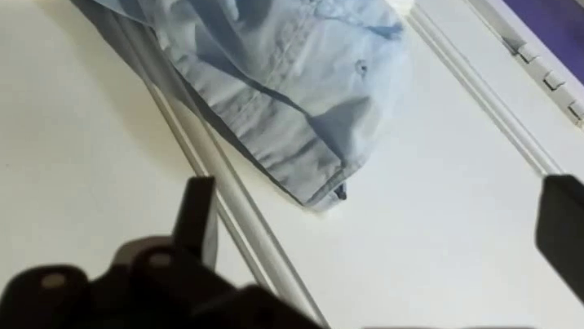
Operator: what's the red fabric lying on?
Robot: the fabric is light blue, on a white surface
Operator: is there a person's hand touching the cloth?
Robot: no, there's no hand on the cloth.
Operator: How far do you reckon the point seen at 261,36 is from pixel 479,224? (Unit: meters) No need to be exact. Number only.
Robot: 0.24
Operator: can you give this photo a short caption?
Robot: crumpled pale blue fabric near a robot gripper
